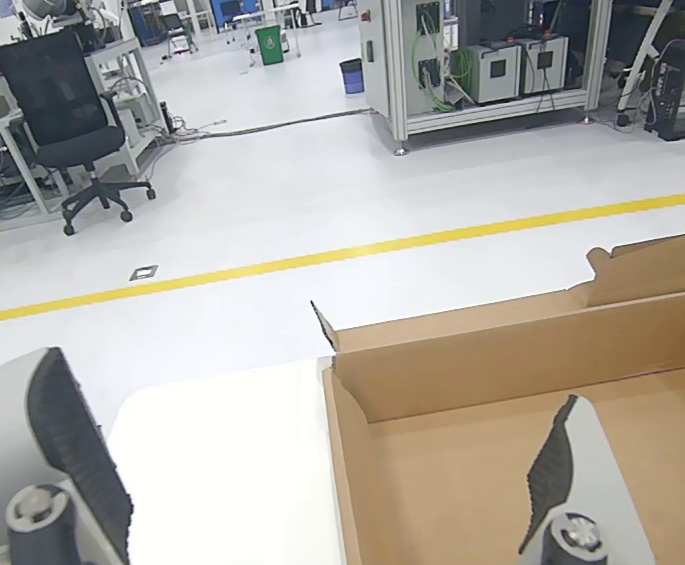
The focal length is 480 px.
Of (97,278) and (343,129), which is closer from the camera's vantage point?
(97,278)

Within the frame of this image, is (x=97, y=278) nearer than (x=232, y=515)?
No

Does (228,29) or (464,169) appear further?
(228,29)

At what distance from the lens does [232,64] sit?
6.13 m

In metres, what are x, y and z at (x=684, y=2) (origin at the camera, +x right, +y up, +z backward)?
(2.011, 1.645, -3.092)

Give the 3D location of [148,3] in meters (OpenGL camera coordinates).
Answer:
(-2.409, 3.444, -6.309)

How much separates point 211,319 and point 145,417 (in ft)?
4.88

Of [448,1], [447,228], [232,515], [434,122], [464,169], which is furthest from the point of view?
[448,1]

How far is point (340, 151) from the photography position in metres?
3.33

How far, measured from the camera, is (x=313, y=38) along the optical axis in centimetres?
648.9

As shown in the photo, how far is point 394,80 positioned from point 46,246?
2.28 meters

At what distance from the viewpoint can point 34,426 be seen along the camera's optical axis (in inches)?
3.15

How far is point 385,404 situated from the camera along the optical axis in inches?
15.40

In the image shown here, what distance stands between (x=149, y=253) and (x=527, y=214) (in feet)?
6.07

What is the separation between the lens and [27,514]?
0.07 m

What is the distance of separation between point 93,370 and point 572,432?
191.2 centimetres

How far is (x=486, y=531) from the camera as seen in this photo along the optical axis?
0.29 m

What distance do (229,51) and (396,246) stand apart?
5465 millimetres

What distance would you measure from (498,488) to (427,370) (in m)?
0.11

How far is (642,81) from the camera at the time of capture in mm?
3288

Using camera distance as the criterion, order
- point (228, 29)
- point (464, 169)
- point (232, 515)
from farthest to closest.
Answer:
1. point (228, 29)
2. point (464, 169)
3. point (232, 515)

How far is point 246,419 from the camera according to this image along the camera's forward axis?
0.43 m

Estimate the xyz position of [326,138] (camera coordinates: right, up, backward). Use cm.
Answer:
(-11.9, 101.1, -362.7)
